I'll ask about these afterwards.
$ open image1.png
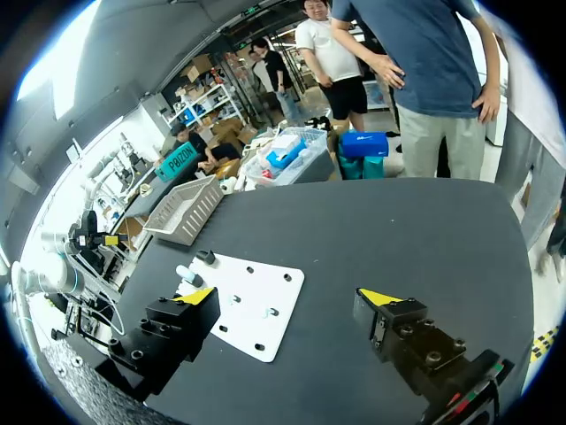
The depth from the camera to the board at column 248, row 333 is twenty-five centimetres.
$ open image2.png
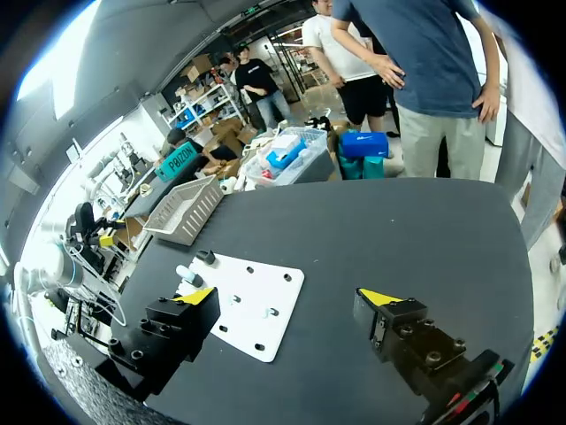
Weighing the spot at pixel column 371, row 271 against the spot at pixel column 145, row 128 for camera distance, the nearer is the spot at pixel column 371, row 271.
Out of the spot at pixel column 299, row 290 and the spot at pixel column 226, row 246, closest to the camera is the spot at pixel column 299, row 290.
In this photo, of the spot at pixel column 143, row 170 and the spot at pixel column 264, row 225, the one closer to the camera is the spot at pixel column 264, row 225.
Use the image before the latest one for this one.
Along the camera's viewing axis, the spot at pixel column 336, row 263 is twenty-nine centimetres out.
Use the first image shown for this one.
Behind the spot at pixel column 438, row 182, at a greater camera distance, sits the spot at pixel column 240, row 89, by two hundred thirty-seven centimetres.
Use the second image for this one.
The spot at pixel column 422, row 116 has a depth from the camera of forty centimetres.
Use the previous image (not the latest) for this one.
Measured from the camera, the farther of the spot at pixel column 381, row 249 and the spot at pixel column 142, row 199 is the spot at pixel column 142, row 199.
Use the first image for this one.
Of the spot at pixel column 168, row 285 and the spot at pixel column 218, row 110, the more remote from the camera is the spot at pixel column 218, row 110.
